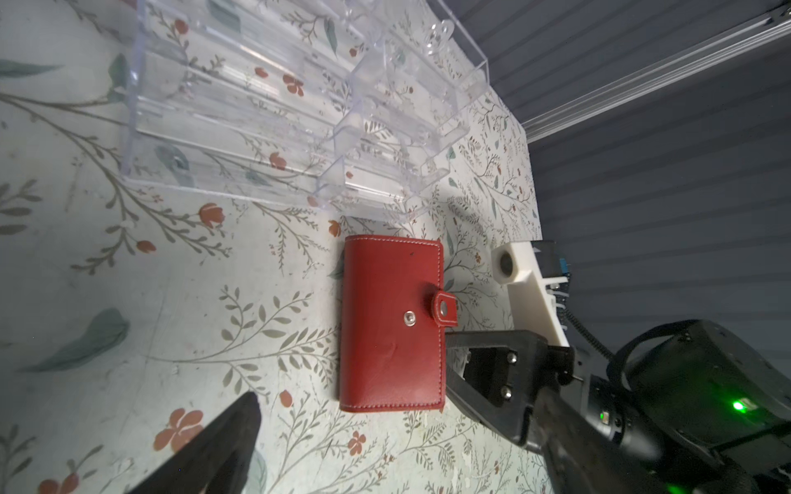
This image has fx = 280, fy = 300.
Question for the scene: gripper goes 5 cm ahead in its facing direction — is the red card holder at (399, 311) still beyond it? Yes
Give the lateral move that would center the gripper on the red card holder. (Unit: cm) Probably 0.3 cm right.
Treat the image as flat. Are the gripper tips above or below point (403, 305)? In the image, the gripper tips are below point (403, 305).
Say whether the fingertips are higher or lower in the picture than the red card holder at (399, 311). The fingertips are lower in the picture.
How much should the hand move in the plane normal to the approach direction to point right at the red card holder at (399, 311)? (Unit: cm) Move the gripper 0.3 cm right and 2.9 cm down.
